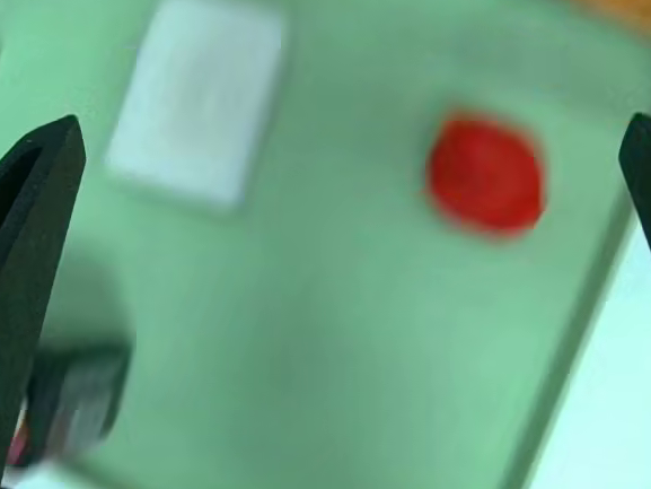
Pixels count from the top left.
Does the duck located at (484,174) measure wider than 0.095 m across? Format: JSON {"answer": false}
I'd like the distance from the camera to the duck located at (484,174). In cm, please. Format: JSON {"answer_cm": 27.9}
